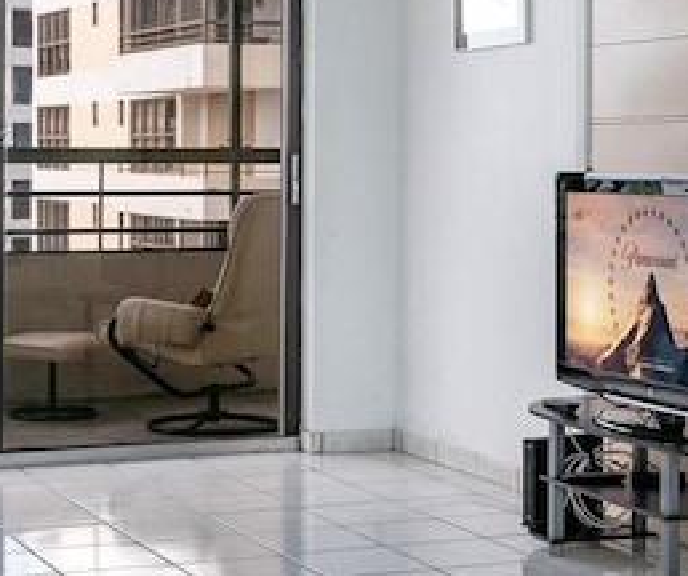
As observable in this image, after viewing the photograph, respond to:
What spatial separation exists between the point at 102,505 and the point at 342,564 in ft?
4.24

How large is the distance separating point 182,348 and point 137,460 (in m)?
0.46

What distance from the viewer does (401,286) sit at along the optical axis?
7.97 metres

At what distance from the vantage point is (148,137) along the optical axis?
773 cm

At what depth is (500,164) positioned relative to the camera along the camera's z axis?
703cm

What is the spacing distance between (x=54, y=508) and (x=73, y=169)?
146cm

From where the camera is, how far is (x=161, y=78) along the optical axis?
7.78 m

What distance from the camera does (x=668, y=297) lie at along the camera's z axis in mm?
5408

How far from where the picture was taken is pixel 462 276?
7360 millimetres

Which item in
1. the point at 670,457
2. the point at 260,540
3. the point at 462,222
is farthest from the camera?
the point at 462,222

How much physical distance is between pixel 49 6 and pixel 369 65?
123 cm

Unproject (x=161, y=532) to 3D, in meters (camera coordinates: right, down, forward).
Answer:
(-0.54, 0.73, 6.31)

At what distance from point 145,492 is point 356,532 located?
1077 millimetres

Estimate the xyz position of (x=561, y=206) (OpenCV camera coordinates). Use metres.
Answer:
(0.63, -0.24, 5.95)

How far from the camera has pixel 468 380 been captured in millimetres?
7330

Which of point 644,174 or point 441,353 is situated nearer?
point 644,174

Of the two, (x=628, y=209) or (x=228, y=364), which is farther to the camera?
(x=228, y=364)

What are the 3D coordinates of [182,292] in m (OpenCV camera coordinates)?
(-0.61, 0.01, 7.87)

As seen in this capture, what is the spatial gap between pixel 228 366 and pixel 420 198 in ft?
3.30

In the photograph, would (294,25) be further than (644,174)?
Yes

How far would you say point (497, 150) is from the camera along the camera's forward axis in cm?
704

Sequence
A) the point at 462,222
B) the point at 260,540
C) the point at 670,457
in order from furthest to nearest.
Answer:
the point at 462,222 → the point at 260,540 → the point at 670,457

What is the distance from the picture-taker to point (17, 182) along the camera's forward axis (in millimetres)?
7624
